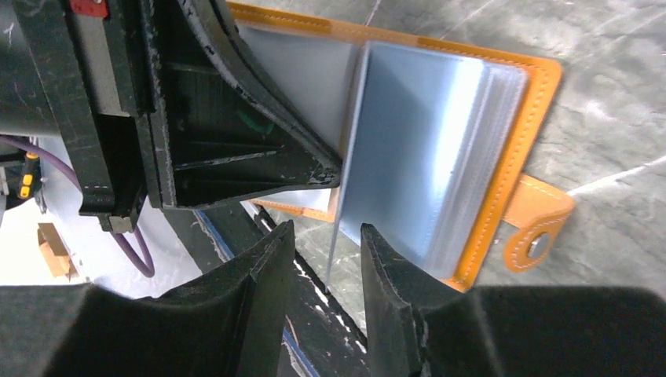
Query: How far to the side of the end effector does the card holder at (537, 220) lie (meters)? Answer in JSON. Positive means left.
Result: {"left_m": -0.08}
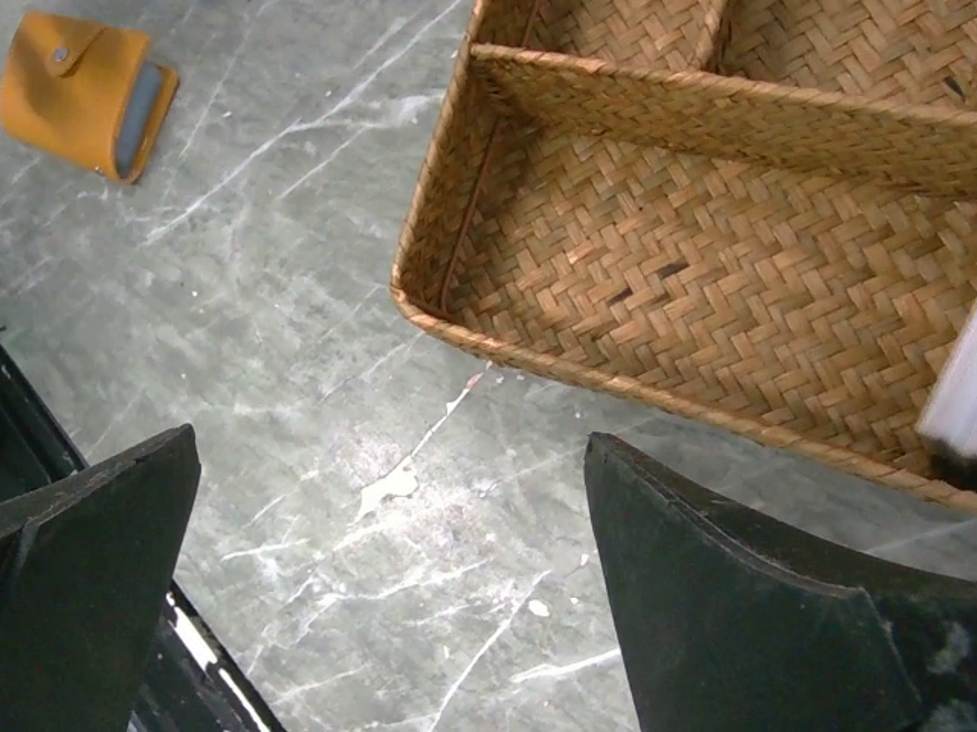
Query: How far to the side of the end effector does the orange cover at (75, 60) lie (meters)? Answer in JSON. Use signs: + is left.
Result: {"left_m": 0.18}
